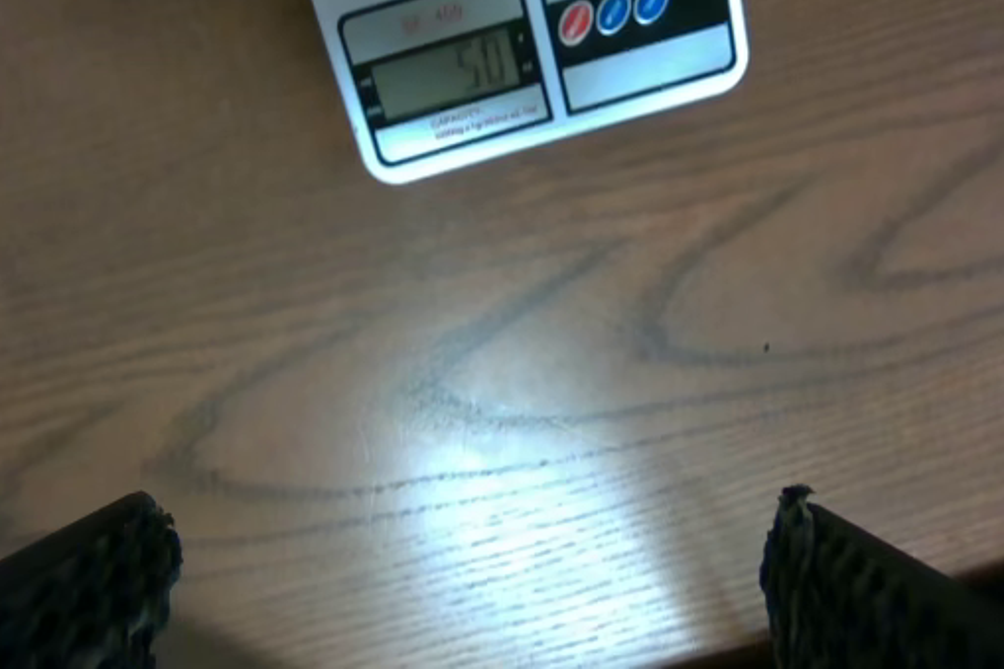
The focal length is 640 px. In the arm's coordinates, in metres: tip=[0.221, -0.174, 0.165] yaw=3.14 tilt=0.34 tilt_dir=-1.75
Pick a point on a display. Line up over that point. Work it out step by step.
Display: pixel (440, 79)
Spot straight below the gripper: (448, 343)
Offset right in the picture ~ -0.003 m
Offset up in the picture ~ 0.102 m
Picture right, in the arm's axes = (cos(yaw), sin(yaw)) = (cos(3.14), sin(3.14)) = (-1.000, 0.002)
Picture up, in the arm's axes = (-sin(yaw), cos(yaw)) = (-0.002, -1.000)
Move = offset right * picture right + offset up * picture up = -0.003 * (-1.000, 0.002) + 0.102 * (-0.002, -1.000) = (0.003, -0.102) m
New position = tip + move = (0.221, -0.174) + (0.003, -0.102) = (0.224, -0.276) m
Distance to move = sqrt(0.003**2 + (-0.102)**2) = 0.102 m
Lined up already (within 0.02 m)? 0.102 >= 0.02, so no
